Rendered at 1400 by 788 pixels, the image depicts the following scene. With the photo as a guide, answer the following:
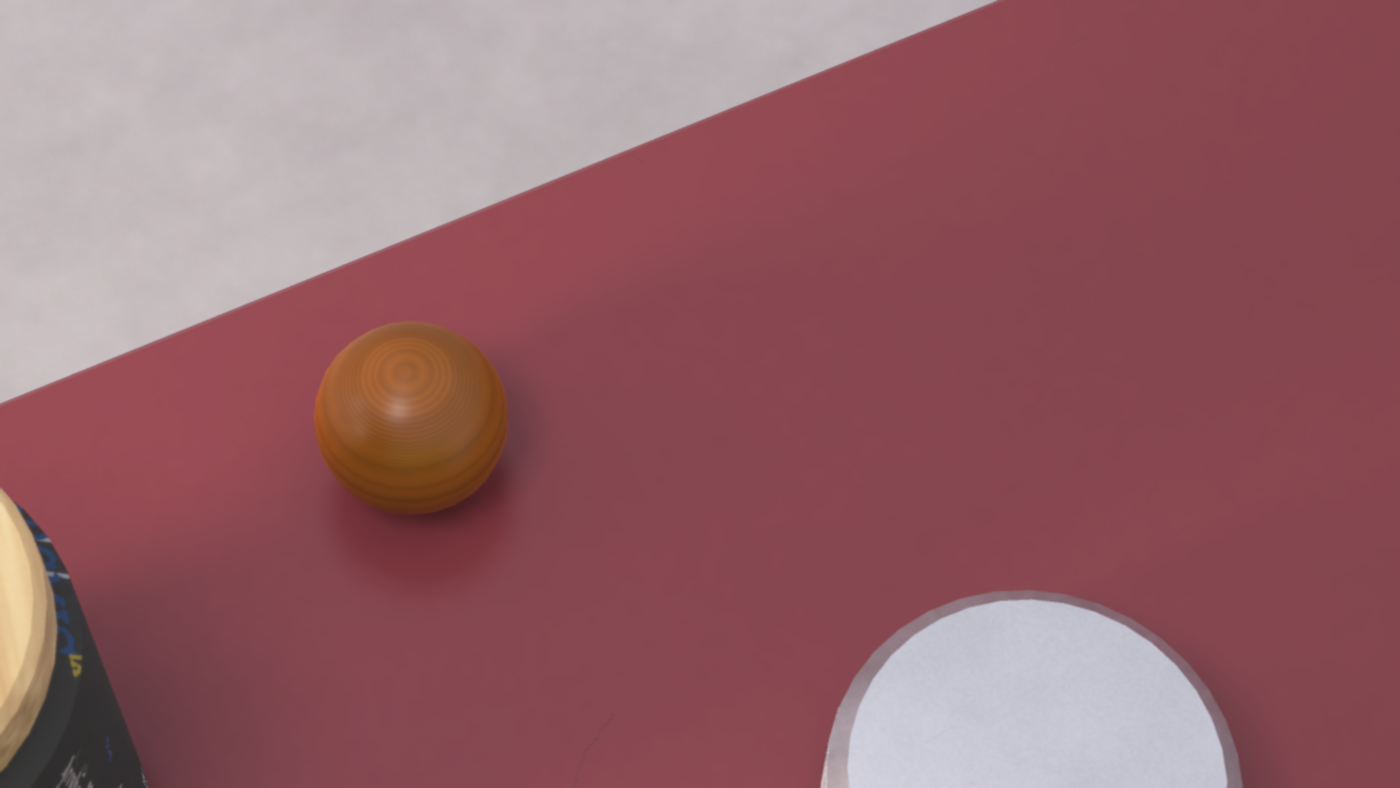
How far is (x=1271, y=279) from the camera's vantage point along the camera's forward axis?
691 mm

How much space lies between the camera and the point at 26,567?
514 mm

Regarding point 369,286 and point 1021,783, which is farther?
point 369,286

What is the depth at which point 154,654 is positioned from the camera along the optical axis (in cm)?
63.7

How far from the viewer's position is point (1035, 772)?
23.34 inches

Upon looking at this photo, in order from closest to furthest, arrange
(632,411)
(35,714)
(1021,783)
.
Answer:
(35,714), (1021,783), (632,411)

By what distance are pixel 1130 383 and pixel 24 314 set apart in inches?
36.21

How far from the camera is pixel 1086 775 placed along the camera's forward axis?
593 millimetres

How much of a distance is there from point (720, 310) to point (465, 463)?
0.276 feet

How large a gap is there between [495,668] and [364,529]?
0.147 feet

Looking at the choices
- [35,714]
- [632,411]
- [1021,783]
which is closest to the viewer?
[35,714]

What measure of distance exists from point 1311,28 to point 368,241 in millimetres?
847

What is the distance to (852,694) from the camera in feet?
1.977

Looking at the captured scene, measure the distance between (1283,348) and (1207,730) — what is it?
120 mm

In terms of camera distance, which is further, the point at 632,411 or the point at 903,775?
the point at 632,411

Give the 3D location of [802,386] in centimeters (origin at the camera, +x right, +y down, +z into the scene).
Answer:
(2.4, -0.2, 67.3)

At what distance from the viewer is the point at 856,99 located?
711 millimetres

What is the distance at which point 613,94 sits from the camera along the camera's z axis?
1.556 metres

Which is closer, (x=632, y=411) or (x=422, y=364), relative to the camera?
(x=422, y=364)

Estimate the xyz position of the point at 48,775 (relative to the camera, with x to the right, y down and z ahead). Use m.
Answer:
(-0.116, 0.068, 0.521)

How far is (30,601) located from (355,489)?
131 millimetres

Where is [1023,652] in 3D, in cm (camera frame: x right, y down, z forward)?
(6.7, 5.3, 60.5)

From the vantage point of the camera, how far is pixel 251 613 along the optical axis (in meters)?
0.643
